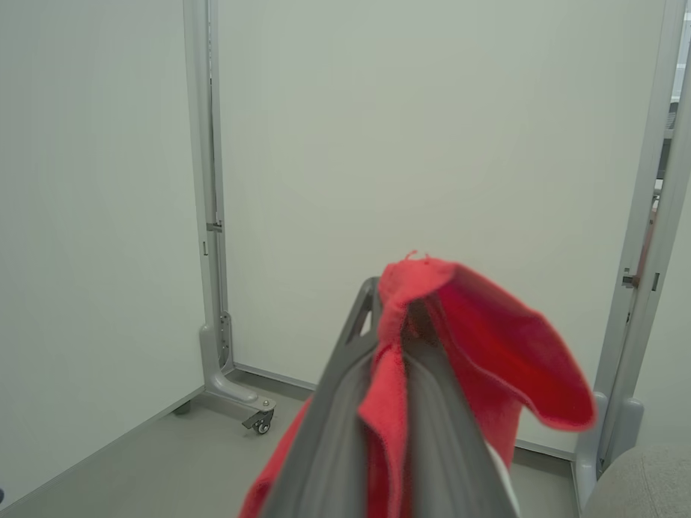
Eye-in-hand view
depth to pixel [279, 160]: 93.0 cm
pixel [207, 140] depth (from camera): 91.5 cm
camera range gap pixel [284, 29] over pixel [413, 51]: 11.2 cm
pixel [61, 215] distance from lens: 64.9 cm
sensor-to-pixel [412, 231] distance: 81.8 cm
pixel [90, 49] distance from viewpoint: 64.9 cm
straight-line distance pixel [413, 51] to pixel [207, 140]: 52.4 cm
